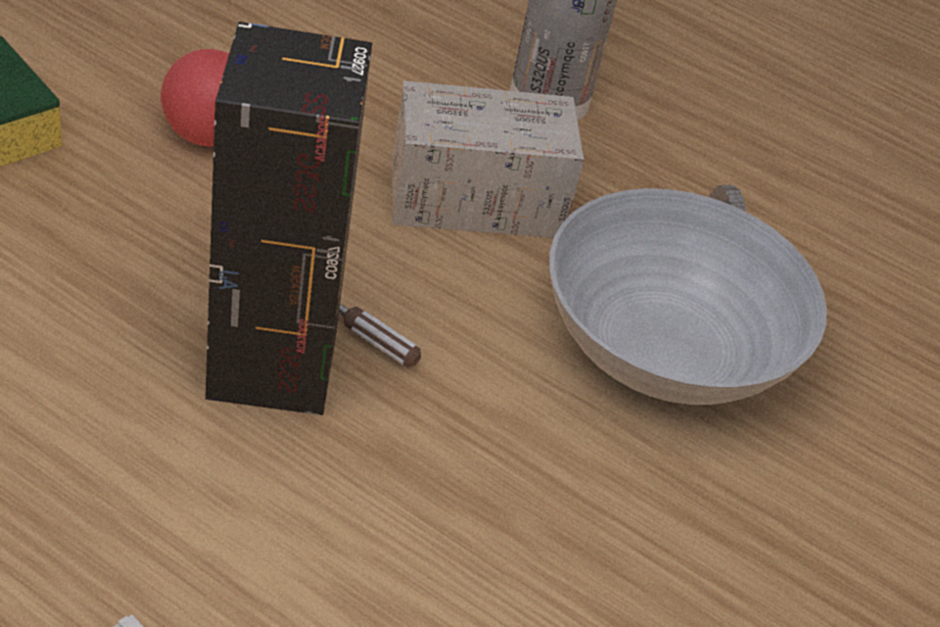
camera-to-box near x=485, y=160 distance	93 centimetres
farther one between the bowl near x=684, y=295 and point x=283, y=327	the bowl near x=684, y=295
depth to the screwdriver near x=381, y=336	87 centimetres
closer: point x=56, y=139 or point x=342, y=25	point x=56, y=139
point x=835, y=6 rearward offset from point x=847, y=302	28 centimetres
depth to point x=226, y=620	73 centimetres
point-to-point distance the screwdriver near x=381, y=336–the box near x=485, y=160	14 centimetres
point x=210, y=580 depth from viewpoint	75 centimetres
